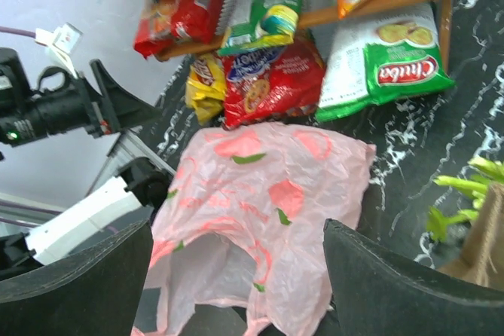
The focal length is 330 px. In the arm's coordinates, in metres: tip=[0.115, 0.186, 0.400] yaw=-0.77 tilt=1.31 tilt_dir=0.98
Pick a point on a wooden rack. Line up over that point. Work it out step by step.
Wooden rack: pixel (321, 16)
Going straight down, the gripper lands at: (388, 283)
Offset right in the image ≈ -0.002 m
Offset up in the image ≈ 0.351 m
Image right, in the arm's axes = (cos(yaw), sin(yaw)) = (cos(-0.77), sin(-0.77)) = (0.718, -0.696)
Image up, in the arm's axes = (-sin(yaw), cos(yaw)) = (0.696, 0.718)
Move = offset right × image right + offset up × image up = -0.002 × (0.718, -0.696) + 0.351 × (0.696, 0.718) = (0.243, 0.253) m
Goal = tip + move = (0.115, 0.186) + (0.243, 0.253) = (0.358, 0.439) m
Distance to move = √(0.243² + 0.253²) = 0.351 m
Lined up to begin with (within 0.02 m)? 0.351 ≥ 0.02, so no
